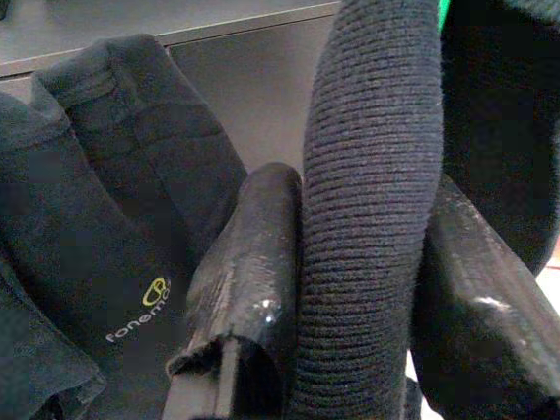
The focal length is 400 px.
how far the black garment seen at (370,209) from the spot at (144,12) -> 19.7 inches.
Give me the depth of the black garment seen at (370,209). -> 2.3 inches.
The spot at (455,210) and the spot at (216,19): which one is nearer to the camera? -> The spot at (455,210).
Please report the distance between the lens and the spot at (336,311). -> 2.3 inches.
What's the distance to the spot at (212,38) from the camera position? -> 18.3 inches.
